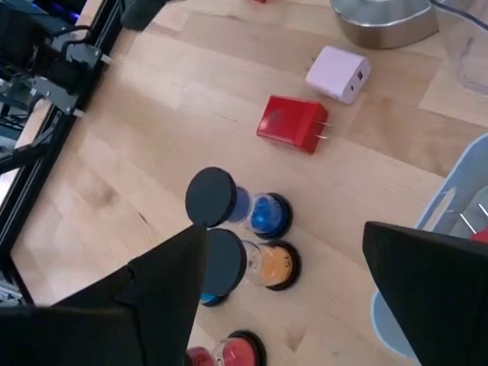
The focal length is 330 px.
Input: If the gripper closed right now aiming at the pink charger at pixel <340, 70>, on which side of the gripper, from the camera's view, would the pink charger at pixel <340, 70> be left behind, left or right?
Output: Right.
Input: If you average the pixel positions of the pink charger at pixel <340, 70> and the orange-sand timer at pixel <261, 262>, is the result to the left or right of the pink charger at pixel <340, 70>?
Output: Left.
